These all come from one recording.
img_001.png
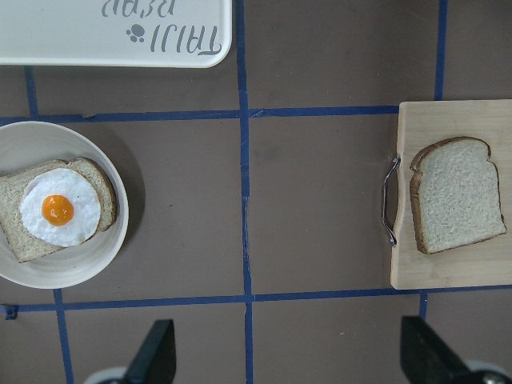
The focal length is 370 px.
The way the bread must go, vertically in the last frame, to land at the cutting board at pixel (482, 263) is down.
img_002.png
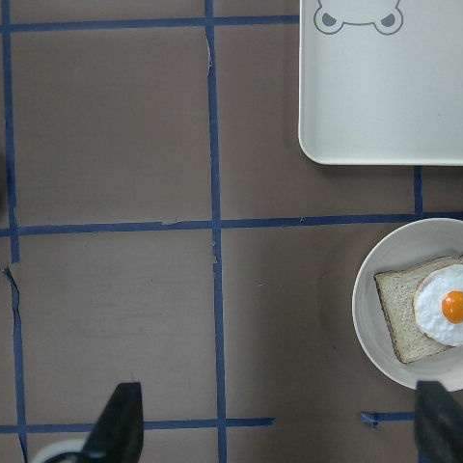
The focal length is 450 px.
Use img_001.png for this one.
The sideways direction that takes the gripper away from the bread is left.
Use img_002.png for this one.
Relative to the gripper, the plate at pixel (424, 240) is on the right.
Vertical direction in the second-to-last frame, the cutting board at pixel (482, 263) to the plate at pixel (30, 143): up.
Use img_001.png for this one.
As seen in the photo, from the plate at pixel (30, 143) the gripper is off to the right.
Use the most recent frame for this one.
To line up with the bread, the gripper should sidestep right.
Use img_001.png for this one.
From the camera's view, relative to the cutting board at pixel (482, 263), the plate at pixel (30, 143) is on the left.
